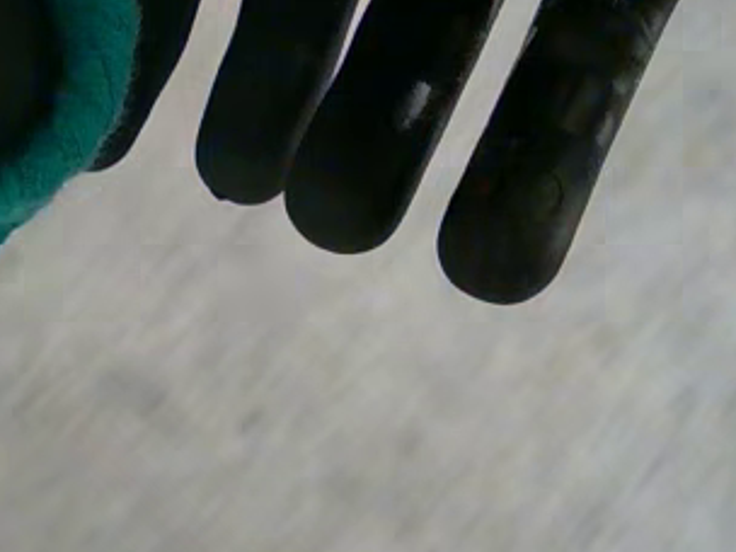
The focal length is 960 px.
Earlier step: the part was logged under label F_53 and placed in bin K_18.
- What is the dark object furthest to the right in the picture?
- A black, finger-like piece
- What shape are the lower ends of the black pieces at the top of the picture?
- They are smoothly rounded.
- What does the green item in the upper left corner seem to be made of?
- Fabric or a fuzzy, cloth-like material
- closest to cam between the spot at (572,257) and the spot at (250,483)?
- Comparing the spot at (572,257) and the spot at (250,483), the smaller distance from the camera belongs to the spot at (250,483).
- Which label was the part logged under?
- F_53
